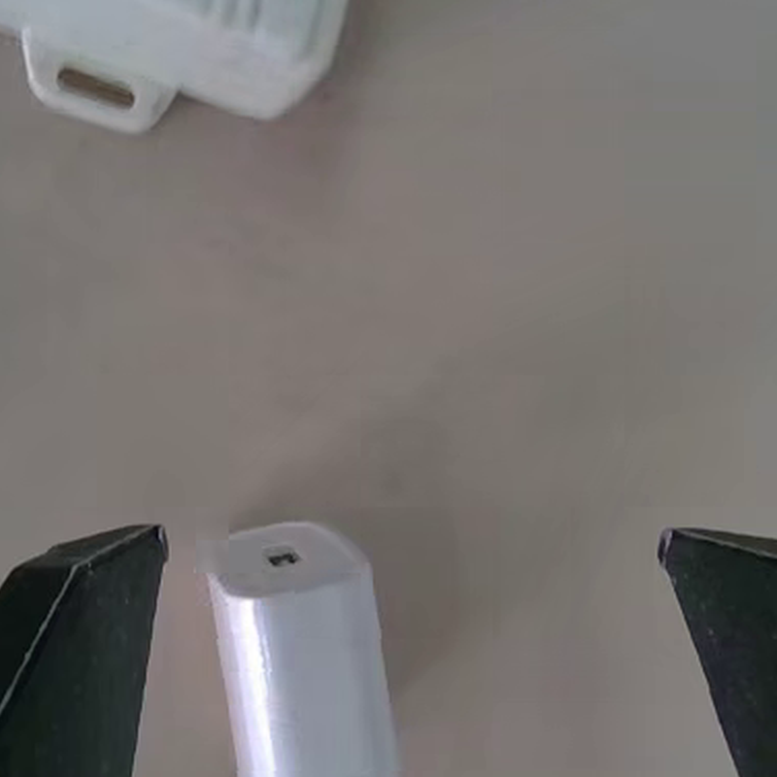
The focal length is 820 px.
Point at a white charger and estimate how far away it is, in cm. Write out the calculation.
Location: (301, 691)
Endpoints: (230, 709), (387, 683)
Apparent size = sqrt((387 - 230)^2 + (709 - 683)^2) = 159 px
Physical size: about 2.5 cm
Distance from the camera = focal length * physical size / apparent size = 820 * 2.5 / 159 = 12.9 cm
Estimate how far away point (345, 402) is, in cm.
15.0
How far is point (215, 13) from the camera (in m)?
0.100
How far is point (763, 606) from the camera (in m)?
0.082
